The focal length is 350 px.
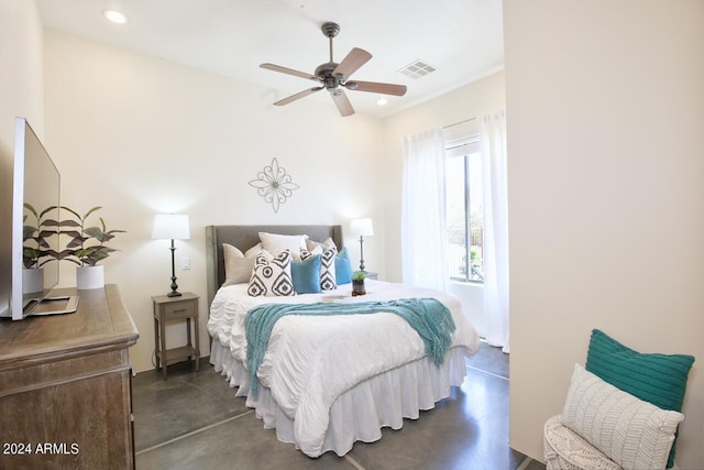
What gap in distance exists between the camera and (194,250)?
3695 mm

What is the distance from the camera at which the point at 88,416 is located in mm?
1014

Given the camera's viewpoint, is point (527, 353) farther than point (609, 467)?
Yes

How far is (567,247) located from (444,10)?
86.2 inches

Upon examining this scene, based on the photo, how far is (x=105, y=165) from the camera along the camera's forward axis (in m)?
3.21

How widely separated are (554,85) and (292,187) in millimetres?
3166

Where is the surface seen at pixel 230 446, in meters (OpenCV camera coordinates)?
(-0.75, 1.31, 2.18)

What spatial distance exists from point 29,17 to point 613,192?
3.56 meters

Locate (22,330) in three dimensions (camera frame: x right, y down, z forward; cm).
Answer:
(-104, 30, 111)

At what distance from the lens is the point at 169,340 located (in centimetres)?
353

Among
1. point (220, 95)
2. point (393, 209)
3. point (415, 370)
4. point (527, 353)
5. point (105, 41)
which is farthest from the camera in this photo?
point (393, 209)

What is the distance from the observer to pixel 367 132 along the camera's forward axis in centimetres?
527

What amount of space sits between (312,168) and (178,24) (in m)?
2.12

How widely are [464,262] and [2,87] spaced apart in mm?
4309

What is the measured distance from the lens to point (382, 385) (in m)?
2.31

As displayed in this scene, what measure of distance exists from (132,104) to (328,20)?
2015 millimetres

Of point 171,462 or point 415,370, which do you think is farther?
point 415,370

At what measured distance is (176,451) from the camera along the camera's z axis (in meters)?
2.13

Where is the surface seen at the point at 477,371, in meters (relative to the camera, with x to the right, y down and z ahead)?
(1.17, 1.27, 3.27)

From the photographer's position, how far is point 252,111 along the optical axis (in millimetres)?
4078

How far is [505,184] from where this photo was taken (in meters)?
3.83

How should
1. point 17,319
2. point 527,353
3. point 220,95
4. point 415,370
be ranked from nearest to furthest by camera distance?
point 17,319 < point 527,353 < point 415,370 < point 220,95

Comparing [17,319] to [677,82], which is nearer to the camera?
[17,319]
